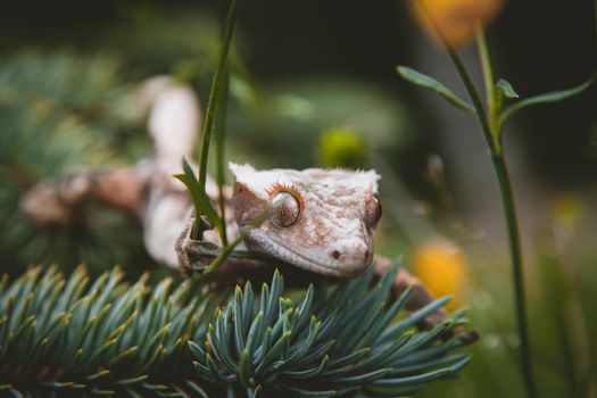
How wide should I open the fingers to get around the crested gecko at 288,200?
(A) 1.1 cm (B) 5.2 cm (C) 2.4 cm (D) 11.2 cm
C
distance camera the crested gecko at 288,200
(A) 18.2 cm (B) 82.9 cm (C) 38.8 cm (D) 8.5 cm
A
